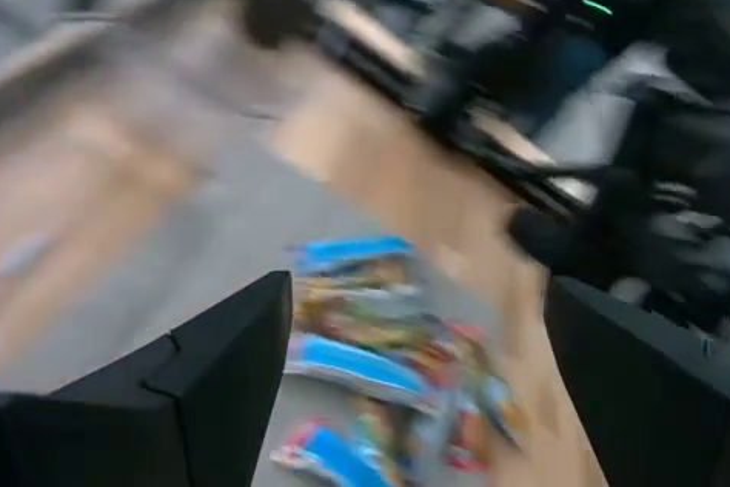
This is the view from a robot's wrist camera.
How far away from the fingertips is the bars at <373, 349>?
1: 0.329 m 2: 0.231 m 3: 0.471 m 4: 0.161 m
1: 0.329 m
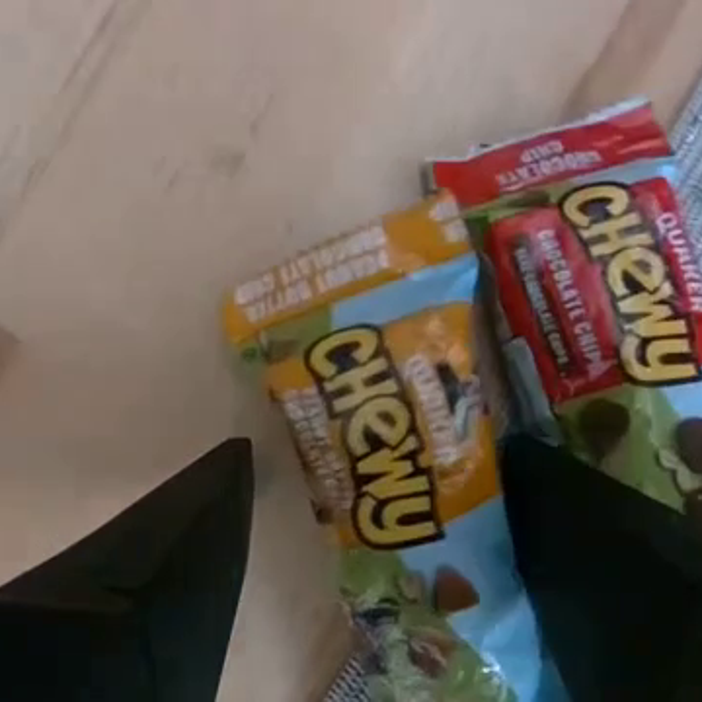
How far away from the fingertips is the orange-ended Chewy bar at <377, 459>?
0.020 m
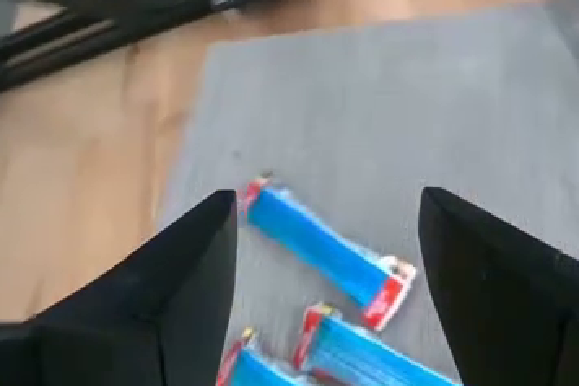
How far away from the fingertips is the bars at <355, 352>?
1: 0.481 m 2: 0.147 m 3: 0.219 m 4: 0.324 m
3: 0.219 m
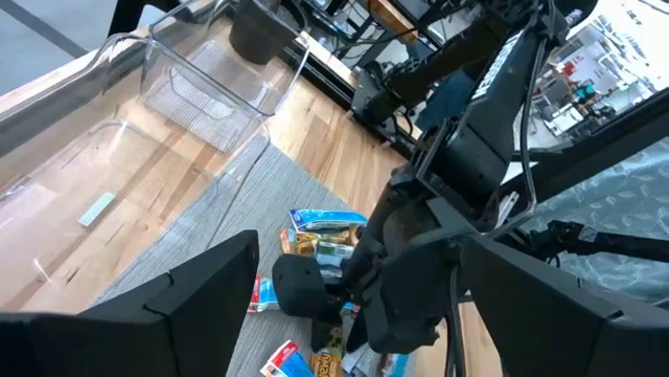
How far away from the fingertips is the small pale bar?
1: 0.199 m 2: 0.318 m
2: 0.318 m
